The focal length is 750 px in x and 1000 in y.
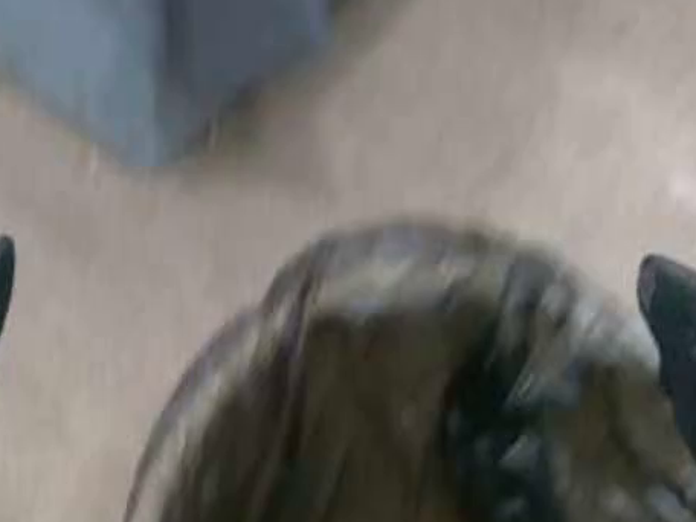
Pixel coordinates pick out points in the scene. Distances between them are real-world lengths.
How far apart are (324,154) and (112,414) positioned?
0.306 m

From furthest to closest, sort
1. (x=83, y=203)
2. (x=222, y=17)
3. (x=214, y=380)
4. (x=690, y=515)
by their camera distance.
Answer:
(x=83, y=203)
(x=222, y=17)
(x=690, y=515)
(x=214, y=380)

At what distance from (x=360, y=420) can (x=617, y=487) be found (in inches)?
4.00

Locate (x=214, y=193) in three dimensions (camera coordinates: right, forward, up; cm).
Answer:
(-12.3, 68.3, 4.6)

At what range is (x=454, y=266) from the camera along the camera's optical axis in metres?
0.296

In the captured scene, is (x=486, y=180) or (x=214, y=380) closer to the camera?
(x=214, y=380)

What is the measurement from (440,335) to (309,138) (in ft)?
1.545

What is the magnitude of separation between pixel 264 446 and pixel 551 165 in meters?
0.594

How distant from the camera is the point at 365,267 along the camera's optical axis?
0.934 ft

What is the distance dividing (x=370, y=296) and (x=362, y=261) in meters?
0.011

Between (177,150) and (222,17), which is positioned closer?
(222,17)

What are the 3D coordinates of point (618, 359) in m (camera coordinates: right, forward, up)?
(0.099, 0.297, -0.028)

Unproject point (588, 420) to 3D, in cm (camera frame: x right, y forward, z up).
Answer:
(9.2, 30.9, -4.7)

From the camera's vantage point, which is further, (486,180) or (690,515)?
(486,180)

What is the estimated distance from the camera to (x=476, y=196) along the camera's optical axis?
75.8 centimetres

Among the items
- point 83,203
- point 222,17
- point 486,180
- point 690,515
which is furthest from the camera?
point 486,180

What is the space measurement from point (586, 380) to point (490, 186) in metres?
0.478

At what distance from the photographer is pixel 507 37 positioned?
94.2 cm

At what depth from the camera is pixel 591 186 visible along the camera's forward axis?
804mm

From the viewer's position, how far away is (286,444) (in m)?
0.293

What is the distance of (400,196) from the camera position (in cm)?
73.3

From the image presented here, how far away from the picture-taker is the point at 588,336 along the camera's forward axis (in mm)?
300

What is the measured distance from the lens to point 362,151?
2.489ft
